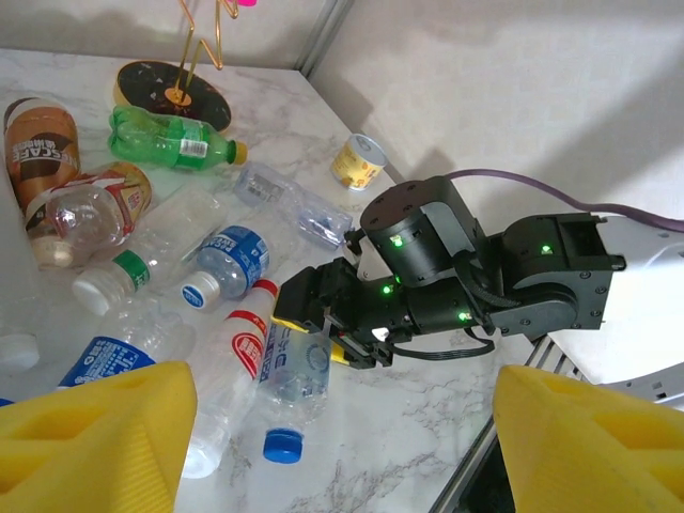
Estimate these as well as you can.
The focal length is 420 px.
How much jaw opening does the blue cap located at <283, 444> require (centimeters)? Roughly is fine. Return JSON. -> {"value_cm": 3}
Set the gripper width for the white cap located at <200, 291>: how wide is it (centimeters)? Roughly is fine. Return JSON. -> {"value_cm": 3}
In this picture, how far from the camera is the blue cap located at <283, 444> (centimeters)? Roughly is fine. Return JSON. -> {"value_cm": 34}
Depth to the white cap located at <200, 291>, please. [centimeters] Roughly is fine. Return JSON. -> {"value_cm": 39}
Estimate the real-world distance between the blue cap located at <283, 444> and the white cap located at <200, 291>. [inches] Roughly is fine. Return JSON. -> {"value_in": 6}
